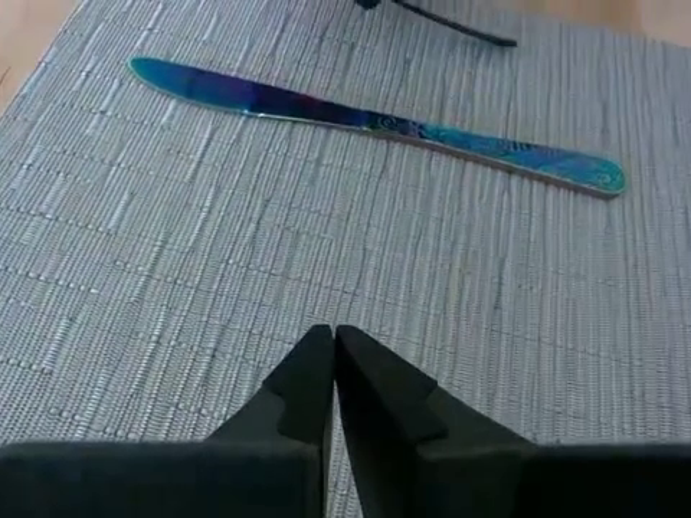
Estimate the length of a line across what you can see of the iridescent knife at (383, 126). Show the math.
True size ≈ 23.9 cm
Endpoints: (131, 68), (624, 182)
Size in pixels = √((624 - 131)² + (182 - 68)²) = 506 px
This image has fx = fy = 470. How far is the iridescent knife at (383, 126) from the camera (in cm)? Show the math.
Depth = focal length · true size / size in pixels = 470 · 23.9 / 506 = 22.2 cm
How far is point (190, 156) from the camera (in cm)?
20.7
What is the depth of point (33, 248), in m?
0.18
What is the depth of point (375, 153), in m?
0.21
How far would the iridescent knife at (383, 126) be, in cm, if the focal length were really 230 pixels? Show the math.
Depth = focal length · true size / size in pixels = 230 · 23.9 / 506 = 10.9 cm
